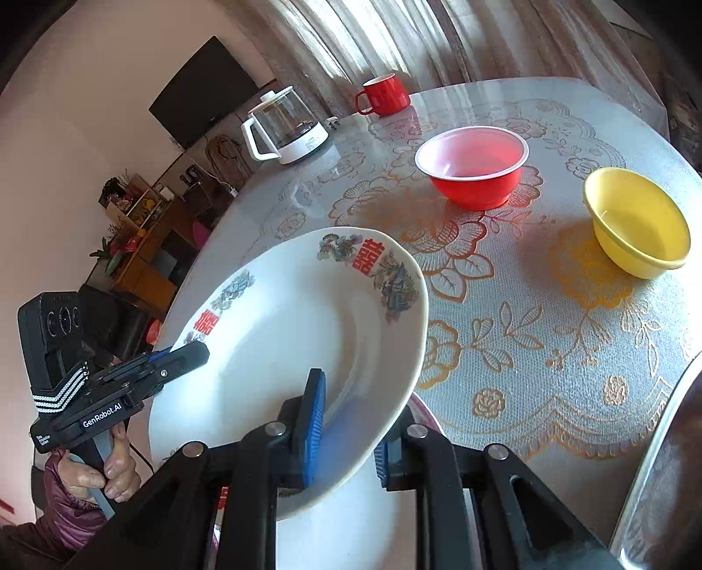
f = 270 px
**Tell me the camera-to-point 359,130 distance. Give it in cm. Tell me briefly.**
Maybe 49.8 centimetres.

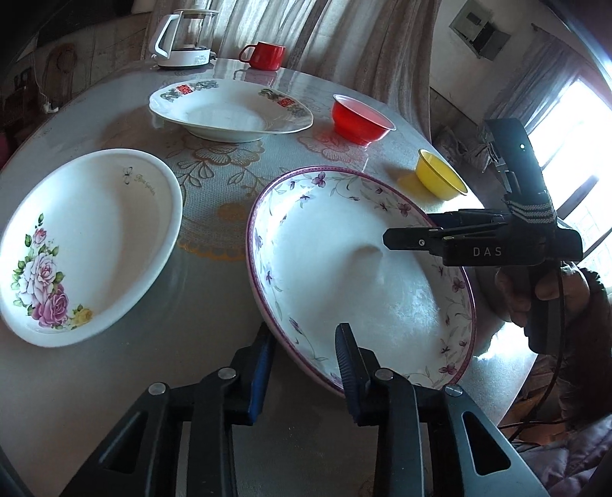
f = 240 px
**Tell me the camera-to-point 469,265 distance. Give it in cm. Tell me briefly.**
Maybe 13.4 centimetres.

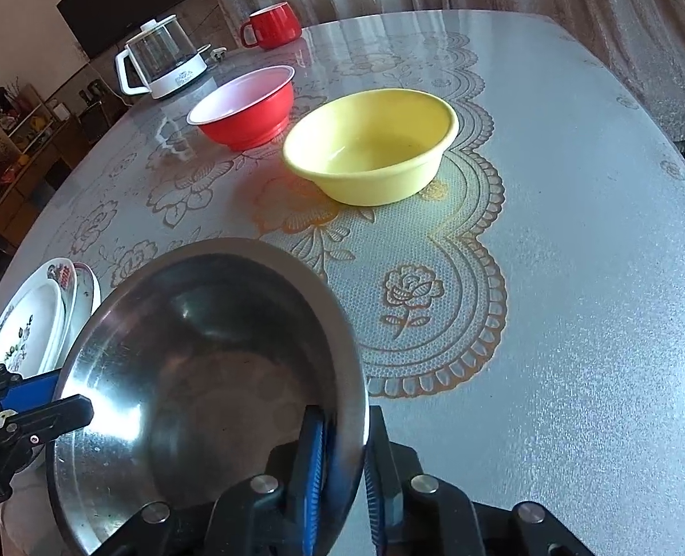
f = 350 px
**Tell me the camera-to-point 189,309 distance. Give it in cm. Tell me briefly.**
Maybe 16.6 centimetres.

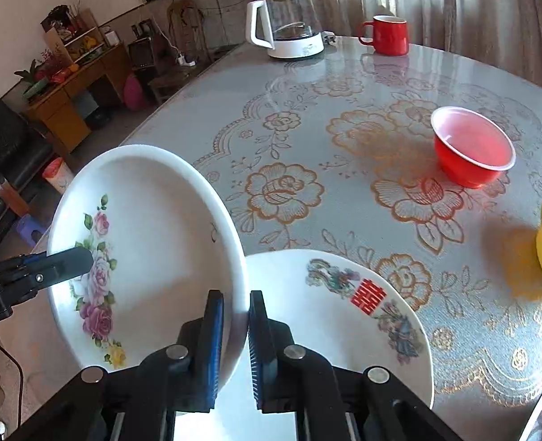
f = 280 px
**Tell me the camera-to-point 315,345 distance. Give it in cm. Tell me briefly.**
Maybe 18.4 centimetres.

